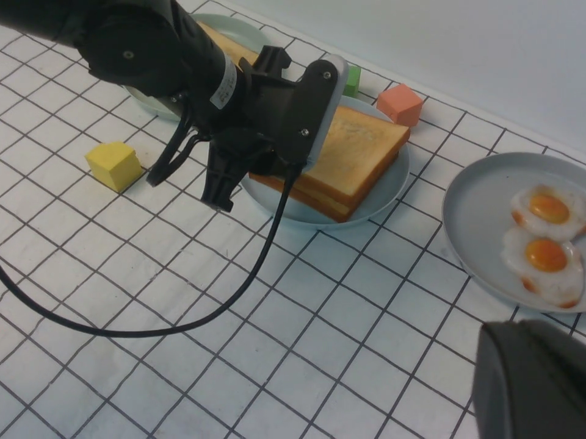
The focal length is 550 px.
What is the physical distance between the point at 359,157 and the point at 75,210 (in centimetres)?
29.3

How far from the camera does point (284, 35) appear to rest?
2.455 feet

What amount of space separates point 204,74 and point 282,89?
0.068m

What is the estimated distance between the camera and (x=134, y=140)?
627 mm

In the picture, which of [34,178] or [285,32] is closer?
[34,178]

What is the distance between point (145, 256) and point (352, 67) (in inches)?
12.82

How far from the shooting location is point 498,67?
620 millimetres

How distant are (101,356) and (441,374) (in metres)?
0.288

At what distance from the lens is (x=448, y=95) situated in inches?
26.64

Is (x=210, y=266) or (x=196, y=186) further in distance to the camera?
(x=196, y=186)

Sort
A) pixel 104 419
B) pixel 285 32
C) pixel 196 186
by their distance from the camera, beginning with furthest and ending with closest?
pixel 285 32
pixel 196 186
pixel 104 419

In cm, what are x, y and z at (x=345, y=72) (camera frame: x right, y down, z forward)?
(3.8, -10.6, 40.0)

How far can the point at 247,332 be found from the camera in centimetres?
48.6

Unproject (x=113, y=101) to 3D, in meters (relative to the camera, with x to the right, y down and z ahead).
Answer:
(-0.214, -0.141, 0.666)

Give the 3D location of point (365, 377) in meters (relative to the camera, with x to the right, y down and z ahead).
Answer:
(0.061, 0.133, 0.462)

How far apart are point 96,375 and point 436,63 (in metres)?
0.503

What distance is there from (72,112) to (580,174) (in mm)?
568

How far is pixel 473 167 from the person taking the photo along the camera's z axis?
1.910 feet

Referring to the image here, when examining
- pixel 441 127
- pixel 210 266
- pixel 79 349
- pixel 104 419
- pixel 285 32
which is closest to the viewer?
pixel 104 419

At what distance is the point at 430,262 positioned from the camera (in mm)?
531

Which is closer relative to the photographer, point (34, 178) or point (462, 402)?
point (462, 402)

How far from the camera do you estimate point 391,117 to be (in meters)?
0.622

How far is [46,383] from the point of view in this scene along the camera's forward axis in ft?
1.499
